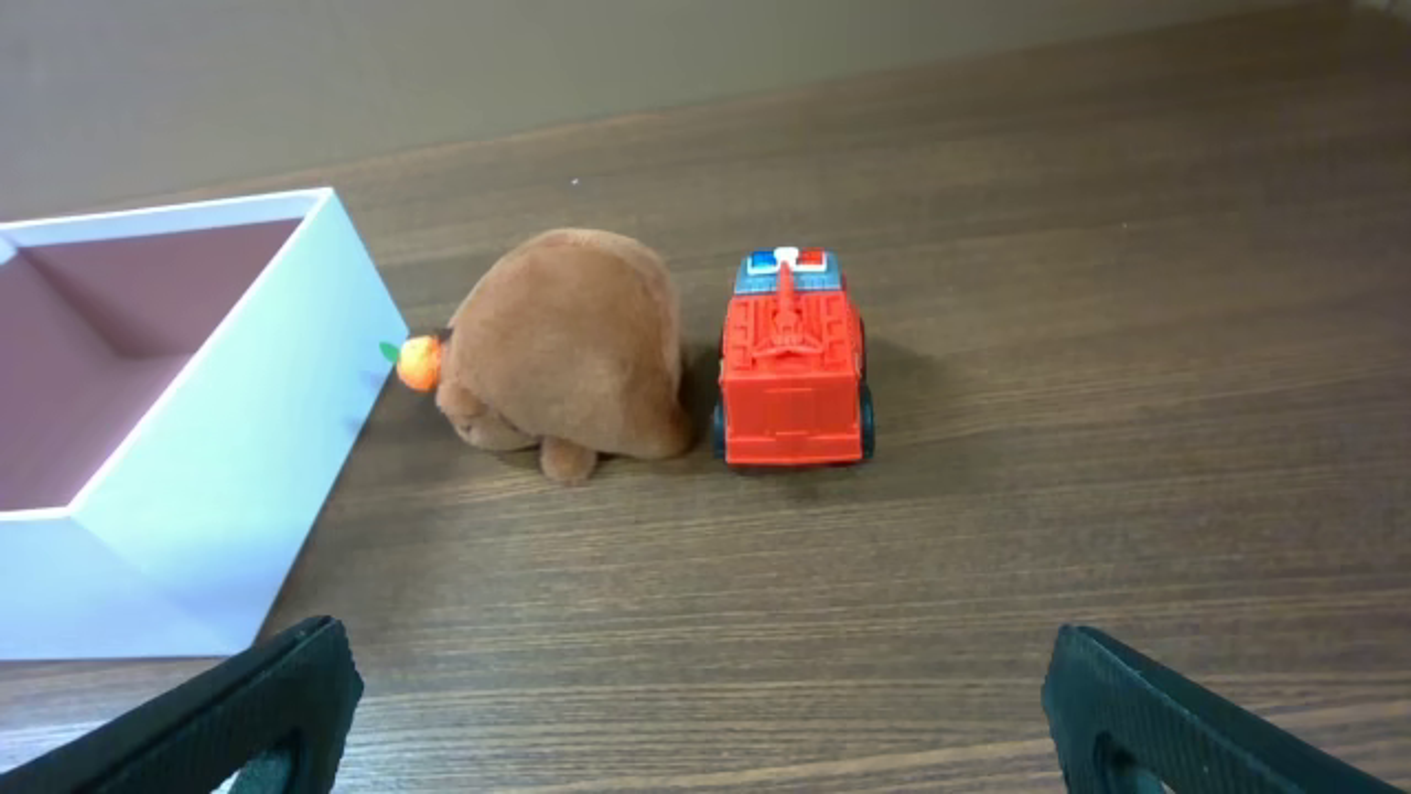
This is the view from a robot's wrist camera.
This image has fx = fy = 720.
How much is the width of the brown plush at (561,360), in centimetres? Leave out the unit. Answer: 9.7
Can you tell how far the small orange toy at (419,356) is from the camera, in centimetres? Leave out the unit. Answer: 31.1
